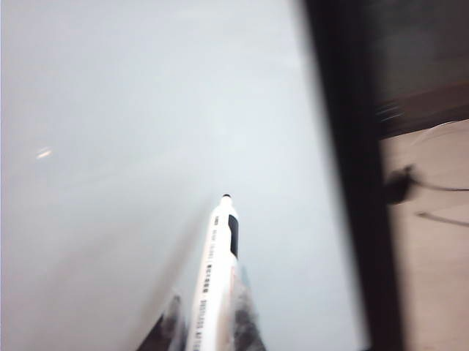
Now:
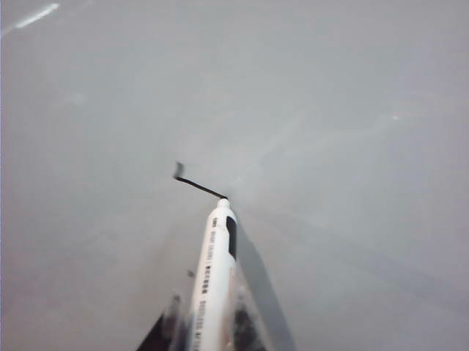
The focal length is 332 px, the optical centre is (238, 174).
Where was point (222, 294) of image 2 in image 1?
moved
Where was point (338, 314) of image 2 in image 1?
[37, 312]
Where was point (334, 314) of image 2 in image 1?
[35, 313]
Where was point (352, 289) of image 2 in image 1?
[42, 292]
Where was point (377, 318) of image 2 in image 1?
[64, 312]
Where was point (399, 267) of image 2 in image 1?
[68, 273]
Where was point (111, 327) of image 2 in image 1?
out of view
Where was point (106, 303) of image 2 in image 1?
out of view
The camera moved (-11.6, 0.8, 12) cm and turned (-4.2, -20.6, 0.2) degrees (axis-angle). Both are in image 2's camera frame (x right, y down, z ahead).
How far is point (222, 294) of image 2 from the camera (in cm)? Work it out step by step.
Match in image 1: it moved, so can't triangulate
Estimated depth ≈ 11.0 cm
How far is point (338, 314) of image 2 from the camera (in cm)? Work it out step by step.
Match in image 1: (37, 312)
Lens distortion: small
Without the rotation = (37, 312) rotated by (4.2, 20.6, -0.2) degrees = (179, 269)
Shift in x = 179 - 338 = -159 px
Pixels from centre = 179 - 238 = -59 px
Depth = (focal length · move right - pixels from centre · move ahead) / shift = (332 · (-11.6) - (-59) · 12) / (-159) = (-3851.2 - (-708)) / (-159) = -3143.2 / (-159) = 19.8 cm
